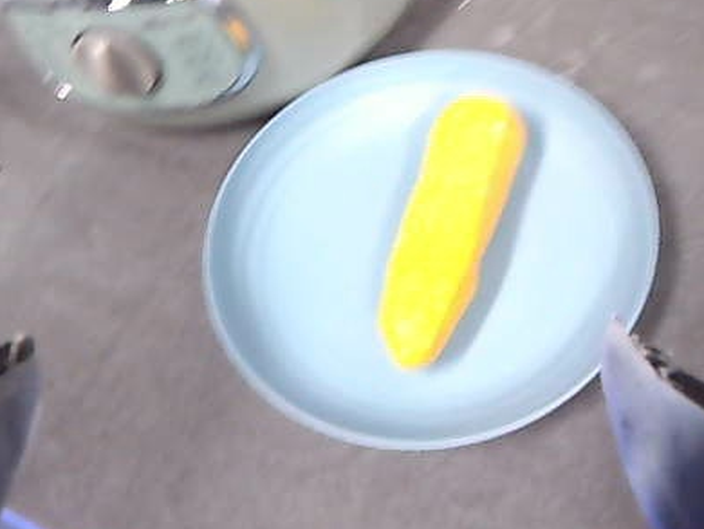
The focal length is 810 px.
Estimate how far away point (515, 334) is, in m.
0.345
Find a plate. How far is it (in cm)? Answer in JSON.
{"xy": [311, 199], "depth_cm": 40.8}
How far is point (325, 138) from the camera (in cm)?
42.2
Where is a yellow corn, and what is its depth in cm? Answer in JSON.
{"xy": [477, 145], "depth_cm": 35.8}
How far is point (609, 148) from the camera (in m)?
0.367
